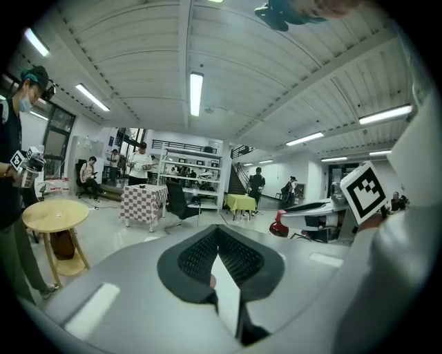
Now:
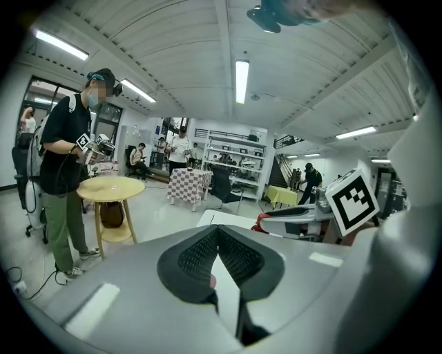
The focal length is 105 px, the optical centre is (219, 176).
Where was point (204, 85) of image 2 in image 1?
[160, 96]
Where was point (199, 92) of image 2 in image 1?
[155, 102]
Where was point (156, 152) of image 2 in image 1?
[109, 166]
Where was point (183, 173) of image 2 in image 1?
[135, 191]
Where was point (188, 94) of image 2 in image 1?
[144, 104]
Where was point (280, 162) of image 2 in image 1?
[238, 170]
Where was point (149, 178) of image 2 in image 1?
[102, 197]
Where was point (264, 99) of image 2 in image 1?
[217, 112]
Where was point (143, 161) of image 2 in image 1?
[94, 177]
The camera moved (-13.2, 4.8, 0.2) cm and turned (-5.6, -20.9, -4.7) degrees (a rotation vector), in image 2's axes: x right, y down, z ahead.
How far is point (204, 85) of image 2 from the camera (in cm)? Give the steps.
Same point in image 1: (160, 96)
Lens distortion: too large to triangulate
Depth by eye ≈ 221.8 cm
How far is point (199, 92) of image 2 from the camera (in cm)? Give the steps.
Same point in image 1: (155, 102)
Lens distortion: too large to triangulate
Depth by eye ≈ 254.9 cm
